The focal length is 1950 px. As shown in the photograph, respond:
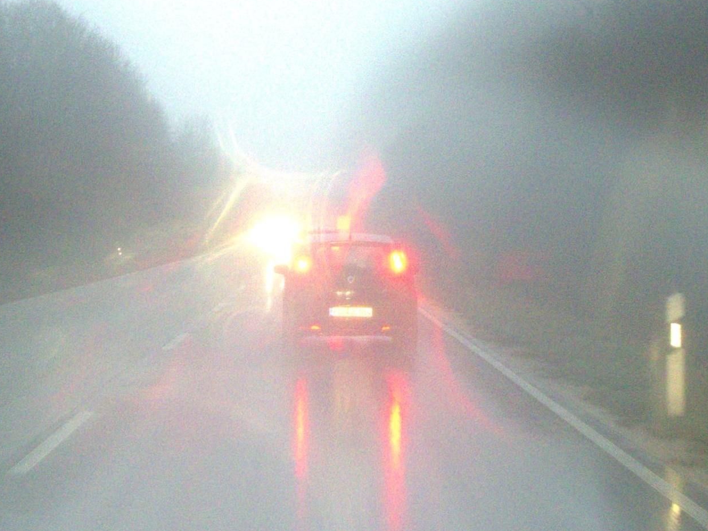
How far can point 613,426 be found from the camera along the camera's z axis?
15.5 m

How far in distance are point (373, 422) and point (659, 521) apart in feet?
25.5

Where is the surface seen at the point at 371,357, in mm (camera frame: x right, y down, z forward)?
(210, 1074, 22933)

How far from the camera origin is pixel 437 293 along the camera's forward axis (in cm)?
2275

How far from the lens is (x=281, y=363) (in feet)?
74.9

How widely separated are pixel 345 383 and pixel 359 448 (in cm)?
81

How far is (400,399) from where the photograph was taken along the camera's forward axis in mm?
22913

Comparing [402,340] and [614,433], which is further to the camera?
[402,340]

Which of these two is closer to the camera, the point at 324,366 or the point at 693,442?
the point at 693,442

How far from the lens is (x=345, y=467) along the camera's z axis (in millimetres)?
22746

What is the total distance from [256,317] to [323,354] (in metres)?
0.91

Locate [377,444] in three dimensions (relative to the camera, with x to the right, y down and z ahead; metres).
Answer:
(0.27, 2.08, 22.83)

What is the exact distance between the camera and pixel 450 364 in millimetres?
22752

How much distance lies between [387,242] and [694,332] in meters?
7.94

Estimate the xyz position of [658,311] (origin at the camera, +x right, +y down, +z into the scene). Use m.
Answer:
(2.41, 0.36, 15.48)

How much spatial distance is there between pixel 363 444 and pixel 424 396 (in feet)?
2.96

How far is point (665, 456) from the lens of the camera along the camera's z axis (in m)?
13.5

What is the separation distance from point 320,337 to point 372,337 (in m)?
0.61

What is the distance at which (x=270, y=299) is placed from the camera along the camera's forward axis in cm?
2289

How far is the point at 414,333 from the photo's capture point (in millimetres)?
22969
